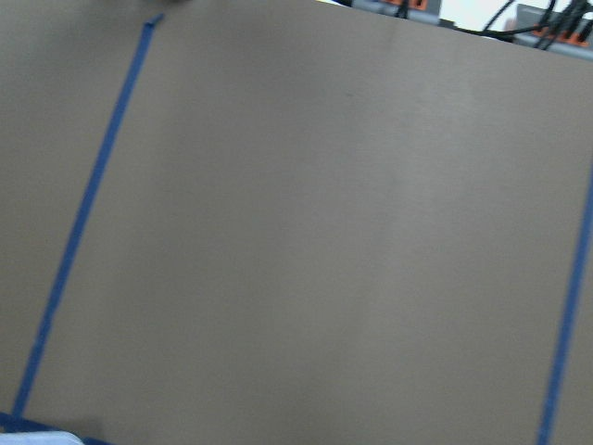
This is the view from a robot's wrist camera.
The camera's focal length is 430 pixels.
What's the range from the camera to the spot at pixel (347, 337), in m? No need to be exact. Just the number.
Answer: 0.32
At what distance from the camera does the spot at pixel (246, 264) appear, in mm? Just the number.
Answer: 334
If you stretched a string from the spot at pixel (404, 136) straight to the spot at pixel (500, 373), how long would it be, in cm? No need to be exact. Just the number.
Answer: 20
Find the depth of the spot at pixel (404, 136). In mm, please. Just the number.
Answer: 354
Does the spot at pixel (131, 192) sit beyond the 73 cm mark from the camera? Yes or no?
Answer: no
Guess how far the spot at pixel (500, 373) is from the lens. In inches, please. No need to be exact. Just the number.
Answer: 13
